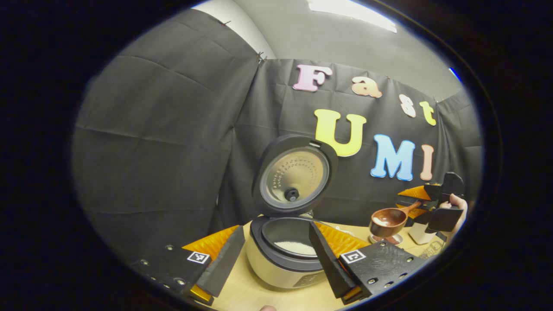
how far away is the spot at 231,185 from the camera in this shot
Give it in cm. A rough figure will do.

87 cm

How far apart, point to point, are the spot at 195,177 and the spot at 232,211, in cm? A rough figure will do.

40 cm

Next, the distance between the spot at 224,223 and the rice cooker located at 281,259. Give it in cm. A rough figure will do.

86 cm

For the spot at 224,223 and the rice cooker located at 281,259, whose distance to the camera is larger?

The spot at 224,223

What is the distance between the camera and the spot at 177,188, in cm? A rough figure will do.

54 cm

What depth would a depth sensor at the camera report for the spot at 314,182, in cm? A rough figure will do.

42 cm

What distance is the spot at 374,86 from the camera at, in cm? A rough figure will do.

77 cm

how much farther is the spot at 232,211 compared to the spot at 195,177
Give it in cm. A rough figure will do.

23 cm

